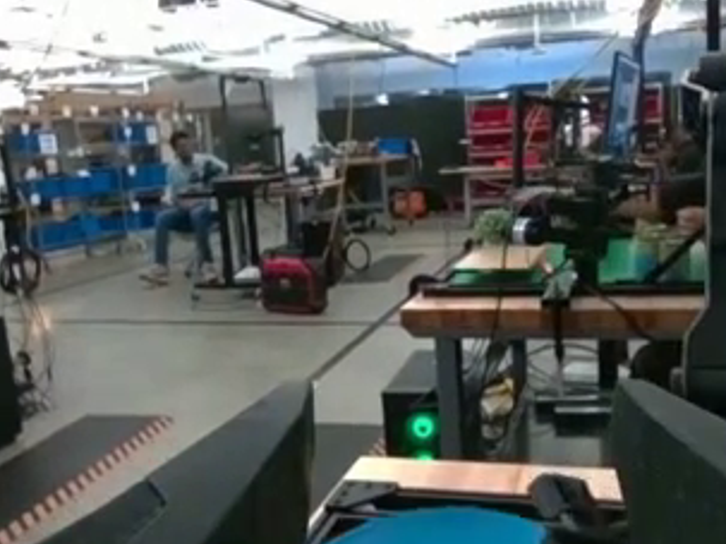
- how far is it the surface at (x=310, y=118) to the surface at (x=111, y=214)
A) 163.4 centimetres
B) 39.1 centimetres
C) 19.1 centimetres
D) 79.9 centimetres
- A)
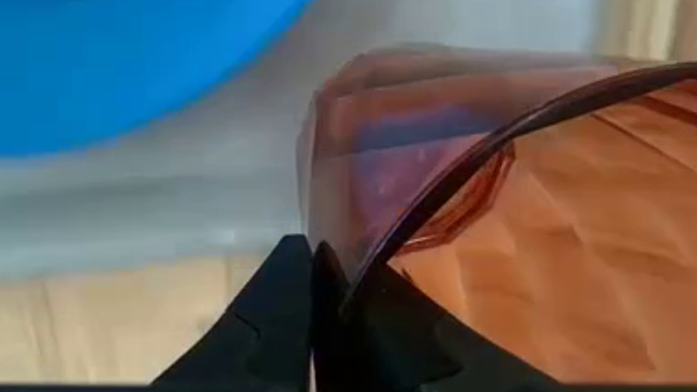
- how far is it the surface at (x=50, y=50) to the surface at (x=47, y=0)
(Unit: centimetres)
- 1.5 centimetres
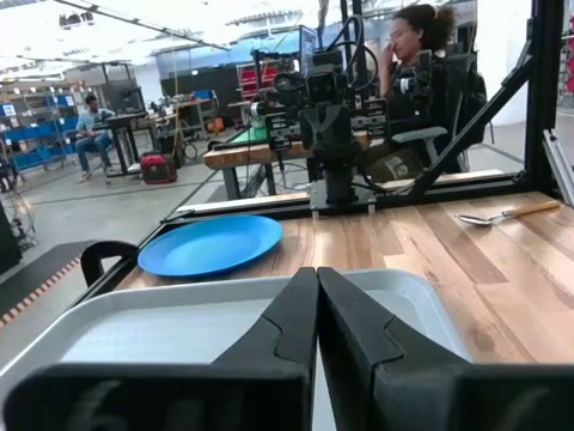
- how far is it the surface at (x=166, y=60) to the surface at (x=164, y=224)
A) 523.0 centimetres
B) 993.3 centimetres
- A)
